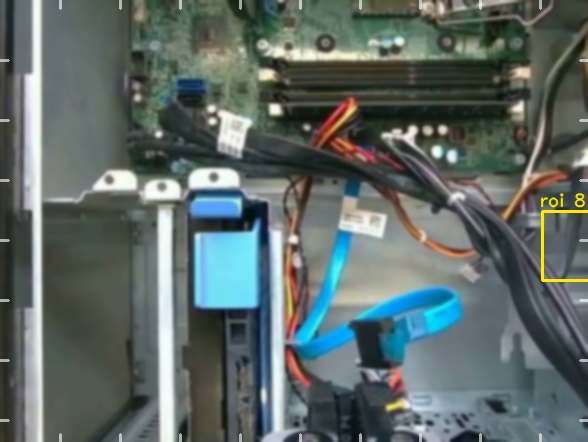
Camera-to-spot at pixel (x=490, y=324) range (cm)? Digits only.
33.2
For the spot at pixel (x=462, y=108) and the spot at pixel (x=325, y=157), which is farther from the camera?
spot at pixel (x=462, y=108)
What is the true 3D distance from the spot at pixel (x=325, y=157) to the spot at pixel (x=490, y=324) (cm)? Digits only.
17.0
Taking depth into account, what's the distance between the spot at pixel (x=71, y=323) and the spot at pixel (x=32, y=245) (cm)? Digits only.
8.8
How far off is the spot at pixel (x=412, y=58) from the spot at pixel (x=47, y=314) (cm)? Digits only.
24.3
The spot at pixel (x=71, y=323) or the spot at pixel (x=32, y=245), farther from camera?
spot at pixel (x=71, y=323)
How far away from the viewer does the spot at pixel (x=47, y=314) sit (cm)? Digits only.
22.8
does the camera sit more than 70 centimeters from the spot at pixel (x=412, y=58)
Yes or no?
No
